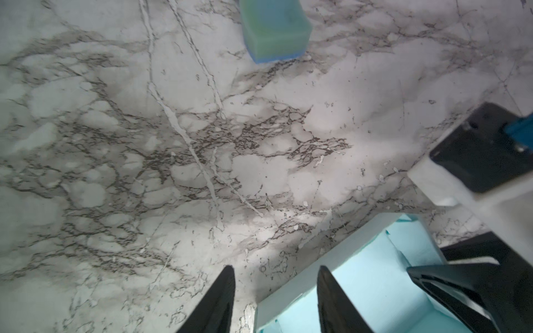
how far till the fingertips are even with the green sponge
(A) 15 centimetres
(B) 27 centimetres
(A)
Work out how much the end effector should move sideways and vertically to point at the green sponge.
(A) right by 0 centimetres / down by 12 centimetres
(B) right by 0 centimetres / up by 12 centimetres
(B)
